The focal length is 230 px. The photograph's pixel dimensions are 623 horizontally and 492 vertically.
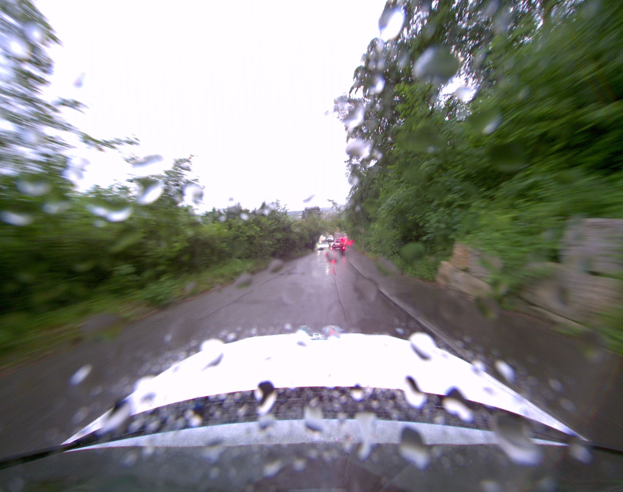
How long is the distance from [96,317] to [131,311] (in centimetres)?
58

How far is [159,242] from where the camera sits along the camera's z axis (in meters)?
6.70

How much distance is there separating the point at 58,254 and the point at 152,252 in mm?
1798

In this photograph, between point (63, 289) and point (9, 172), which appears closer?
point (9, 172)

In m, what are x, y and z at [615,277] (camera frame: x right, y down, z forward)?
(3.57, 0.39, 2.77)

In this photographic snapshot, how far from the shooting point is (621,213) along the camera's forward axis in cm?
318

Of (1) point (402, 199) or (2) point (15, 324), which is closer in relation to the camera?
(2) point (15, 324)

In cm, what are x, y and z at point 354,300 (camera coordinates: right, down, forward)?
(101, 145, 616)

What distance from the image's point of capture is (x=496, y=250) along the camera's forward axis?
180 inches

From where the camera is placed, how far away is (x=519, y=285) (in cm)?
413

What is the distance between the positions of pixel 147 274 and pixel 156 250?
1.01 m

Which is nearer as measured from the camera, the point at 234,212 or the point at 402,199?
the point at 402,199

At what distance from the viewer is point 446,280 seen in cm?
665

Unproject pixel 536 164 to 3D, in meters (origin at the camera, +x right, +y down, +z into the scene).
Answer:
(4.72, -1.68, 4.99)

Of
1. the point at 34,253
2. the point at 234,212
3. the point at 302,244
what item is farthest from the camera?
the point at 302,244

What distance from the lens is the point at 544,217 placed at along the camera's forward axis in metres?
4.06

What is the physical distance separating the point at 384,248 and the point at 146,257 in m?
12.8

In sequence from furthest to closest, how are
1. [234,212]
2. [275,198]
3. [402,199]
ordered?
[275,198] → [234,212] → [402,199]

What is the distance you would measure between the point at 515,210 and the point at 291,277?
782cm

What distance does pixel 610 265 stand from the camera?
288 cm

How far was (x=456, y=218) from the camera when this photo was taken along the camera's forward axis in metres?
7.07

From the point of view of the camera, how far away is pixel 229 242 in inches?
487

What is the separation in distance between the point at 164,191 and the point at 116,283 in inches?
186
